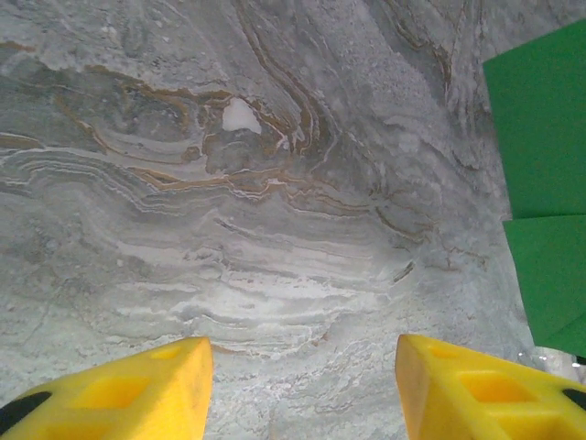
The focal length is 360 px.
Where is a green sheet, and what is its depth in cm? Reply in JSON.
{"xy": [536, 82], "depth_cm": 20.2}
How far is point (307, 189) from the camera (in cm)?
20.3
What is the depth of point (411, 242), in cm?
25.3
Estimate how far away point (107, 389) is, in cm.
7.1
